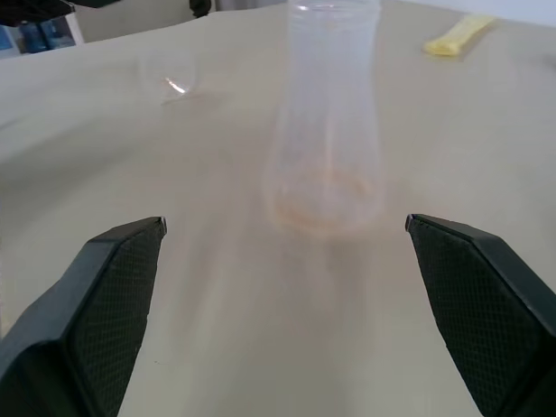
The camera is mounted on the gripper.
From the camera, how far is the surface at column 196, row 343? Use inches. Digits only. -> 7.2
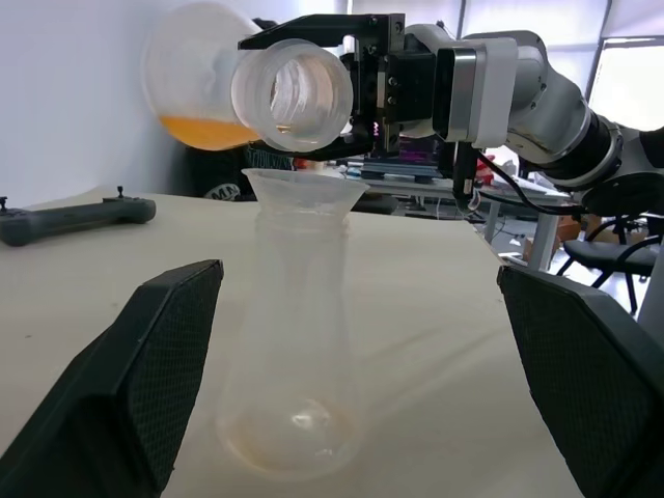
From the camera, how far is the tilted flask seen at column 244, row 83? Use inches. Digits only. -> 7.7
